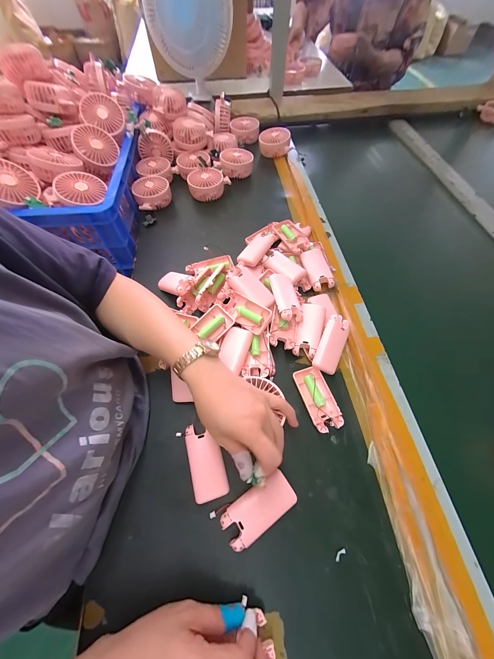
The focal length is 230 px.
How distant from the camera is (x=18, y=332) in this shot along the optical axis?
0.599 feet

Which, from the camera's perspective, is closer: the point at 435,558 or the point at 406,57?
the point at 435,558

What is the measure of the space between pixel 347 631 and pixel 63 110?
38.47 inches

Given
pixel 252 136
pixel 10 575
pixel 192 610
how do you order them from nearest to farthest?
pixel 10 575
pixel 192 610
pixel 252 136

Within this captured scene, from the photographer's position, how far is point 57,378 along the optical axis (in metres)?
0.201

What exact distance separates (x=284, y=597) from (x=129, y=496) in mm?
215

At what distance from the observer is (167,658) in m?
0.196

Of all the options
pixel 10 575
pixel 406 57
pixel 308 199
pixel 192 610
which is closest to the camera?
pixel 10 575

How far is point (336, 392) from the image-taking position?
37.4cm

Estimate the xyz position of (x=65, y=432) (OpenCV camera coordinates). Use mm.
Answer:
(-170, 96, 219)

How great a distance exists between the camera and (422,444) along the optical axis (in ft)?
1.051

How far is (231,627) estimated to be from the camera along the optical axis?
0.228 metres

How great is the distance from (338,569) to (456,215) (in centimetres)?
83.3

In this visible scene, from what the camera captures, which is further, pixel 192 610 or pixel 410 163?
pixel 410 163

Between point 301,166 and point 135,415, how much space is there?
0.736 m

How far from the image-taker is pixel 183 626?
213 mm

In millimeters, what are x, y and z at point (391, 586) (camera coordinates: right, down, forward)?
(166, 294, 268)

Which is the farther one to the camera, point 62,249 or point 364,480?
point 364,480

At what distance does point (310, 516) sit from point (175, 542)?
0.554 ft

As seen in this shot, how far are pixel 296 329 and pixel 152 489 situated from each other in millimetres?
311

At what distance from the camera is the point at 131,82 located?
616 millimetres

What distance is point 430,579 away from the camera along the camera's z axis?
0.259 metres

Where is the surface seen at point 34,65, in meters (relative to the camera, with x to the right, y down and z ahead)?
(-0.451, -0.561, 0.496)
